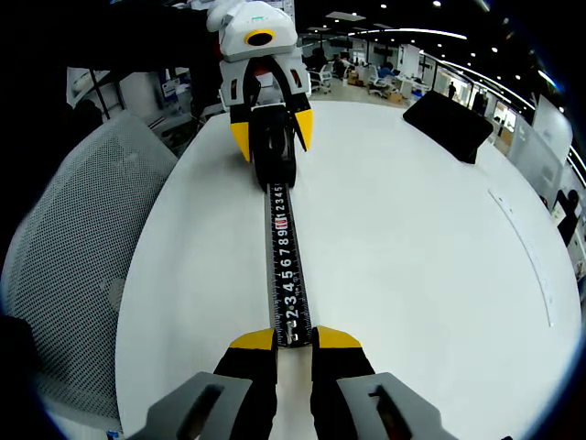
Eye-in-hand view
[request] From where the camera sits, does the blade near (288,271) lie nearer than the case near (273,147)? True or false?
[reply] true
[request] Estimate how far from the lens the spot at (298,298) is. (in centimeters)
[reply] 12.9 centimeters.
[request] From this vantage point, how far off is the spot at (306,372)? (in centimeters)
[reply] It's roughly 10.7 centimeters from the lens.
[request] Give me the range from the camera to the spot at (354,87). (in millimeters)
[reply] Somewhere near 3427 millimeters.
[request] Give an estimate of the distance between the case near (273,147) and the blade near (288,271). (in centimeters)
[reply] Roughly 13.0 centimeters in a straight line.
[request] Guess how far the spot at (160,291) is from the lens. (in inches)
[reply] Depth: 5.7 inches.
